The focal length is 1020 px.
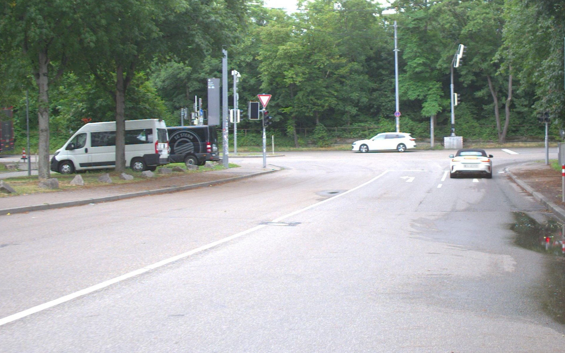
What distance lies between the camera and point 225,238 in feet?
56.9

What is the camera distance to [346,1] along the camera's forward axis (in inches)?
3140

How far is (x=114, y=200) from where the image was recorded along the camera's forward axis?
94.2ft

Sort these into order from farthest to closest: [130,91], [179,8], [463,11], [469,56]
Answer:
[463,11] > [469,56] > [130,91] > [179,8]

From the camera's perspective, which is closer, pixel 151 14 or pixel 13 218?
pixel 13 218

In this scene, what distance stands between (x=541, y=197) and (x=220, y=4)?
15.5 meters

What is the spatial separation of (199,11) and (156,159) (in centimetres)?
920

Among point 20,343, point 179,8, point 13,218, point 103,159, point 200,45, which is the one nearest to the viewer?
point 20,343

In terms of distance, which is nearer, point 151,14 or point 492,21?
point 151,14

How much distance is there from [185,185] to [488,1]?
1902 inches

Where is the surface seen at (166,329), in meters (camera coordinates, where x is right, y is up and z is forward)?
(-0.99, -1.29, 8.63)

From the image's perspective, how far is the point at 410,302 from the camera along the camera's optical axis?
1051cm

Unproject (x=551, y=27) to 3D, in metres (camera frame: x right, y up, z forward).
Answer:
(10.05, 5.52, 37.91)

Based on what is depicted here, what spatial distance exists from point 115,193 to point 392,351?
23.4 metres

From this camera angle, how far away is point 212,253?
14.9m

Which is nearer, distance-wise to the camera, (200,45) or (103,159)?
(200,45)

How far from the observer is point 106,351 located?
7690 mm

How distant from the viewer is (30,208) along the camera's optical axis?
2327cm

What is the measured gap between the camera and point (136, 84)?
42518 mm

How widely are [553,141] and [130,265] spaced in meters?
70.4

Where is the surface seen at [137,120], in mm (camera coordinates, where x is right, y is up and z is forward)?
(-6695, 2559, 46750)

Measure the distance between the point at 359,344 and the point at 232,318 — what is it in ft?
5.03

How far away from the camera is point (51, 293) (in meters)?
10.6
